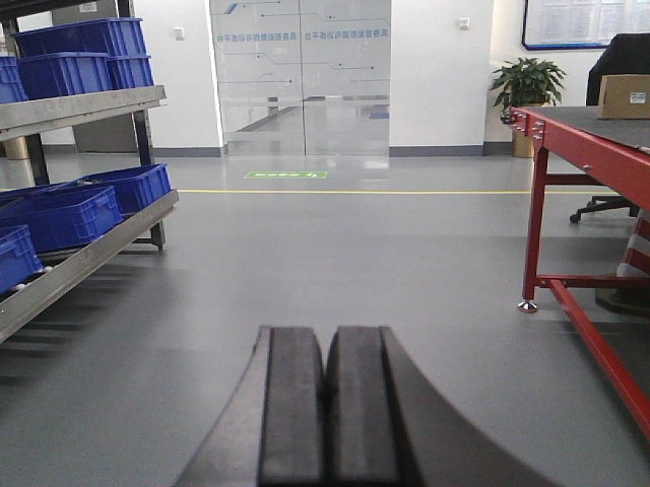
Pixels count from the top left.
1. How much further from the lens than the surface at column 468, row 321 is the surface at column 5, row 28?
roughly 0.52 meters
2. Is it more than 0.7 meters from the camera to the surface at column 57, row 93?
yes
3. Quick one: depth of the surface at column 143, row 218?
roughly 2.29 meters
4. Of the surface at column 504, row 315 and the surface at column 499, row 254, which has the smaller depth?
the surface at column 504, row 315
